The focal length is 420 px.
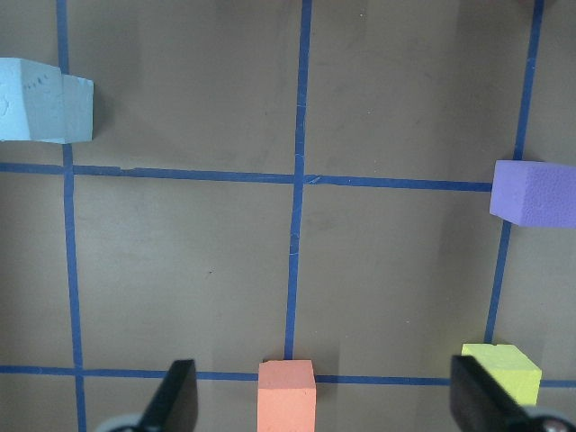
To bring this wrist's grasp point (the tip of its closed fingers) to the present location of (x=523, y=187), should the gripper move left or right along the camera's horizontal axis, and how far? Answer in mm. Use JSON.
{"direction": "right", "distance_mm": 212}

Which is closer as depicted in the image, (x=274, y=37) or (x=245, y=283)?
(x=274, y=37)

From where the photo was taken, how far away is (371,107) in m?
0.44

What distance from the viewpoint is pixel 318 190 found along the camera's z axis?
1.499ft

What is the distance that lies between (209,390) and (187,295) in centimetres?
12.2

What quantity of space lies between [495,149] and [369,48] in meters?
0.17

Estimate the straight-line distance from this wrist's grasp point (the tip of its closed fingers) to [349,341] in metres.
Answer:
0.35

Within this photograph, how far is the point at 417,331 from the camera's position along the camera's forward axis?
1.622 ft

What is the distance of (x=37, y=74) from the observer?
1.098 ft

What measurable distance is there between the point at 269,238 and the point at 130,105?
0.20m

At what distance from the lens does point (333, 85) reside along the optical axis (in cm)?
43.5

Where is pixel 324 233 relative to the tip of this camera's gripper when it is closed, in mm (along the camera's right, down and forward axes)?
(27, -38, 307)

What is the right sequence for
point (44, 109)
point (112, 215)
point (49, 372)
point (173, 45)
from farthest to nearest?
point (49, 372) → point (112, 215) → point (173, 45) → point (44, 109)

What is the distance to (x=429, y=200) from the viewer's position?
1.518ft

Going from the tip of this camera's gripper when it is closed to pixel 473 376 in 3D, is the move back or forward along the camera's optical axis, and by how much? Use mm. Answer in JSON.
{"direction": "back", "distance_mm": 32}

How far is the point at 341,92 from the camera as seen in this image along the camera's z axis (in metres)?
0.44

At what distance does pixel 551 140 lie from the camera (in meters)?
0.45

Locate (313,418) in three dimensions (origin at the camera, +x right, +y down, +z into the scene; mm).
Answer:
(25, 217, 446)

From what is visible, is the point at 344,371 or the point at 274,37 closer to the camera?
the point at 274,37

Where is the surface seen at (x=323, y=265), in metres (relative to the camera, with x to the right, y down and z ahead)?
(0.038, 0.057, 0.475)

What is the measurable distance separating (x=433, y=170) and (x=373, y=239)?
9.9 cm

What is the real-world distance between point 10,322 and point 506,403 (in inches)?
20.91

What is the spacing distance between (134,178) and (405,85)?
303 mm

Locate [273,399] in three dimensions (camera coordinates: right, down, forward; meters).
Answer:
(-0.018, 0.193, 0.440)

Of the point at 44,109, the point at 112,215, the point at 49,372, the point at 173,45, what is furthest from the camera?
the point at 49,372

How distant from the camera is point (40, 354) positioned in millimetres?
486

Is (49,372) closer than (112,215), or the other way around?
(112,215)
